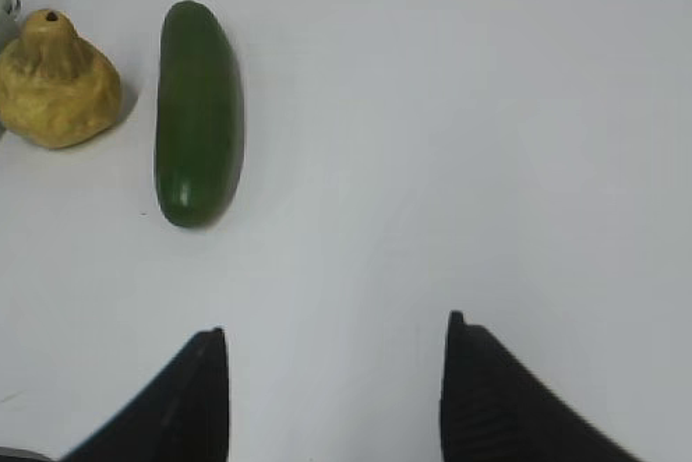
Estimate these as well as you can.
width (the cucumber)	51 mm
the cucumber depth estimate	385 mm
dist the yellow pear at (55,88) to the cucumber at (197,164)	96 mm
